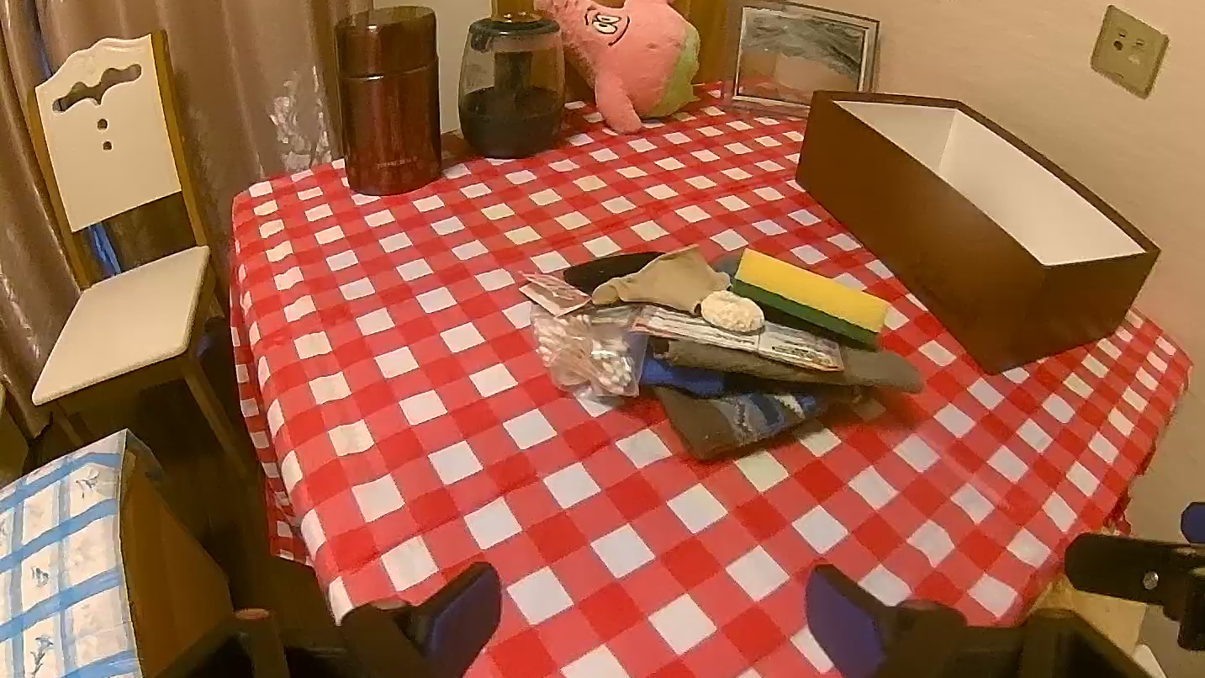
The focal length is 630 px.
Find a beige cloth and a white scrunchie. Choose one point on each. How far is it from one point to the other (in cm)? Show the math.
Beige cloth: pixel (664, 283), depth ~ 43.6 cm
White scrunchie: pixel (734, 308), depth ~ 39.8 cm
Difference across the image ~ 5.1 cm
Depth difference = 43.6 - 39.8 = 3.8 cm
Total distance = sqrt(difference across the image**2 + depth difference**2) = sqrt(5.1**2 + 3.8**2) = 6.4 cm
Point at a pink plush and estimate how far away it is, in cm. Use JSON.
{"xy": [626, 41], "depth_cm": 66.3}
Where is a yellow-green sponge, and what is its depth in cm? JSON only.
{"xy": [811, 299], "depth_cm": 41.9}
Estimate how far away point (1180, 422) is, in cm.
59.4
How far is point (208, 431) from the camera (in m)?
1.25
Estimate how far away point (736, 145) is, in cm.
73.4
